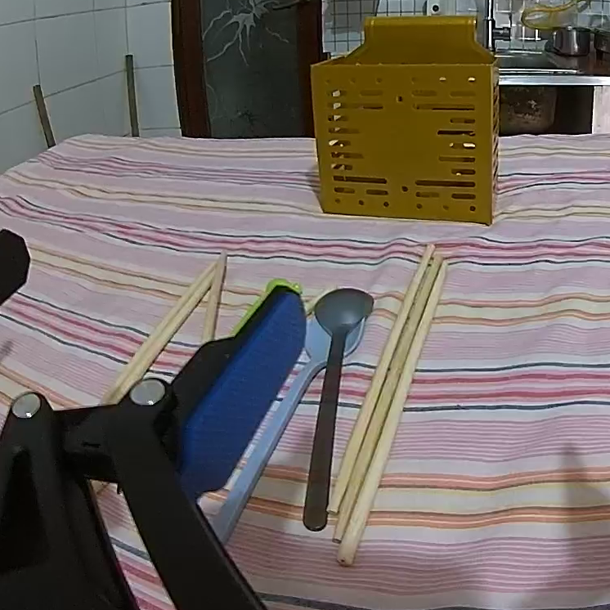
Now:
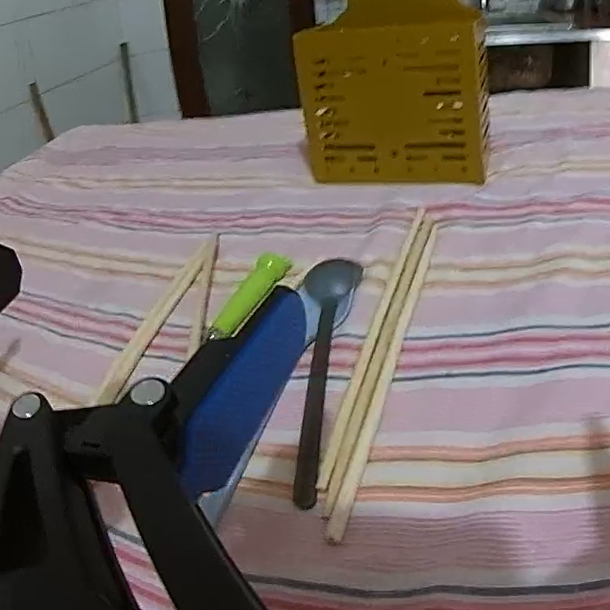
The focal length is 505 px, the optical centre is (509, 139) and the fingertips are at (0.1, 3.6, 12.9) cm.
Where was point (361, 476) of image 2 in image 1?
[373, 501]
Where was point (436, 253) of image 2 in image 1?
[446, 289]
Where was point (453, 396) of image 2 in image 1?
[463, 427]
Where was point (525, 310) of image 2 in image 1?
[533, 348]
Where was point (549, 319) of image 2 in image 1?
[557, 357]
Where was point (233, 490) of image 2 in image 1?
[242, 505]
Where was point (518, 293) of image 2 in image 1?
[527, 331]
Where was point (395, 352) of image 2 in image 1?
[406, 383]
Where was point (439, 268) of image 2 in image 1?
[449, 304]
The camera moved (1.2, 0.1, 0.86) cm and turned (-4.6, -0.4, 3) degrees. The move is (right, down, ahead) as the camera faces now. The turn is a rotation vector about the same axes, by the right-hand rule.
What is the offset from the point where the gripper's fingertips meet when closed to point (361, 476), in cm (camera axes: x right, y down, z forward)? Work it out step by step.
Match in image 1: (373, 501)
Lens distortion: too large to triangulate
Estimated depth ≈ 15.4 cm
Right of the camera ≈ -5.6 cm
Down from the camera ≈ 12.8 cm
From the fingertips = (right, down, depth) − fingertips = (-5.6, 12.8, 15.4) − (0.1, 3.6, 12.9) = (-5.7, 9.2, 2.5) cm
Between the fingers? no
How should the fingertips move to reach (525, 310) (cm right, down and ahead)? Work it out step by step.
Match in image 1: (533, 348)
Lens distortion: too large to triangulate
Estimated depth ≈ 25.1 cm
Right of the camera ≈ 0.8 cm
Down from the camera ≈ 8.9 cm
From the fingertips = (right, down, depth) − fingertips = (0.8, 8.9, 25.1) − (0.1, 3.6, 12.9) = (0.7, 5.3, 12.2) cm
Between the fingers? no
